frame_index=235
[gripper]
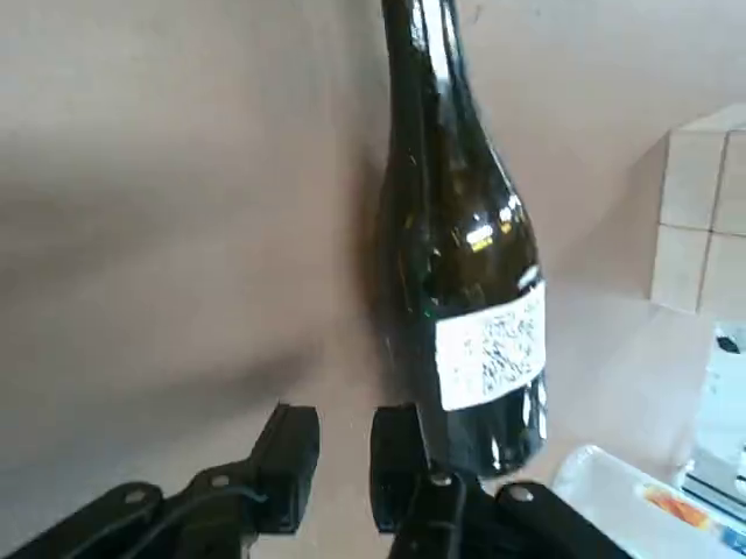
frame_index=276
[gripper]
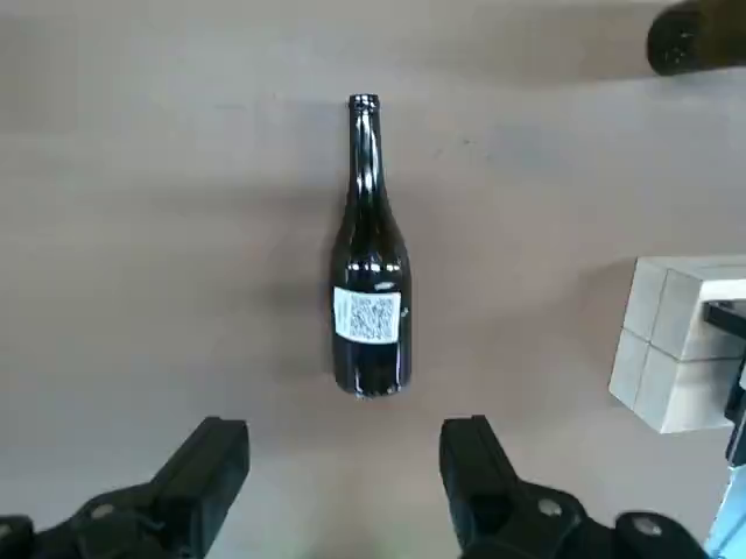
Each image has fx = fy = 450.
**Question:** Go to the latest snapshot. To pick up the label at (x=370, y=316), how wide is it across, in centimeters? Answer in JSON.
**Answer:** {"answer_cm": 6.4}

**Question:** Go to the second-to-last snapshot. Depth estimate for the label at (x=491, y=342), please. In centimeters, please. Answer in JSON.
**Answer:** {"answer_cm": 21.3}

